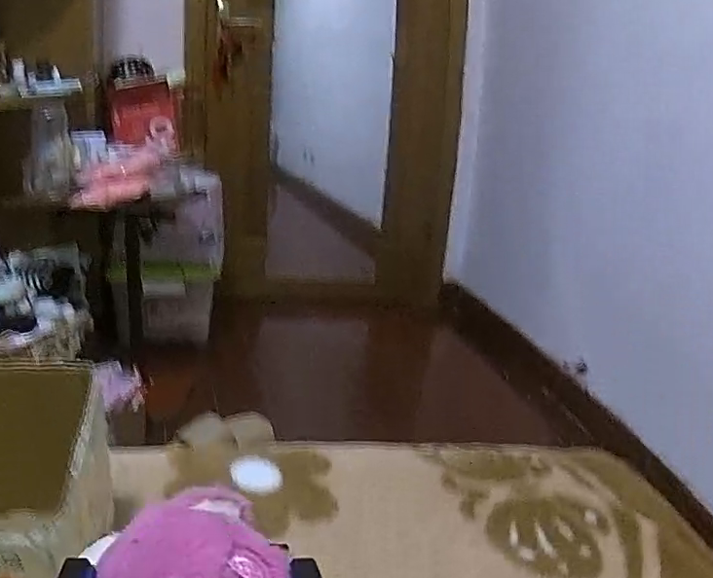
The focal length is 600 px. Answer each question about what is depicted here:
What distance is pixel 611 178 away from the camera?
143.0cm

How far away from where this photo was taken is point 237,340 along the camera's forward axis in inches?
67.35

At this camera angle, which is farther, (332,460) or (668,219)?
(668,219)

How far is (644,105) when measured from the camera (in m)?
1.286

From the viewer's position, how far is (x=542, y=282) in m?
1.729

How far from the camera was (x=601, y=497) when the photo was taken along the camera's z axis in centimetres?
43.7

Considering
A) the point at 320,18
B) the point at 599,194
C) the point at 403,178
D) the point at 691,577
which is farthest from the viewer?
the point at 403,178

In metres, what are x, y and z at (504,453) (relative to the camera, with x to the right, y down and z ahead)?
(0.124, 0.126, 0.468)

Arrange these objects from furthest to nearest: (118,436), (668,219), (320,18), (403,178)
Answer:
(403,178) > (320,18) > (668,219) > (118,436)

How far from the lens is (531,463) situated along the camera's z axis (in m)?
0.457

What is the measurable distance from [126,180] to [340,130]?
1.044 meters

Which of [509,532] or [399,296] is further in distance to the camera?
[399,296]

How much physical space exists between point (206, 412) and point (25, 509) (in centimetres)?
101.9

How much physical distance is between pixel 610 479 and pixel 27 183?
1224 millimetres

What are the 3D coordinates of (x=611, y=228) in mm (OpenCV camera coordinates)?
(653, -179, 1435)

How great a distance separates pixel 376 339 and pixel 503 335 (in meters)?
0.410

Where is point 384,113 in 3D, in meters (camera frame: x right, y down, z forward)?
(0.117, -0.594, 1.988)

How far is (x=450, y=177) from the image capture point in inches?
82.62

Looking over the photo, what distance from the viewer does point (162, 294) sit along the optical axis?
150.3cm

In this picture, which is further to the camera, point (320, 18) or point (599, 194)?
point (320, 18)

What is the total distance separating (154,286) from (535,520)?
127.2 cm

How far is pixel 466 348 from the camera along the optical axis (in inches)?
76.19

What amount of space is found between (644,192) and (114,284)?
4.397 feet
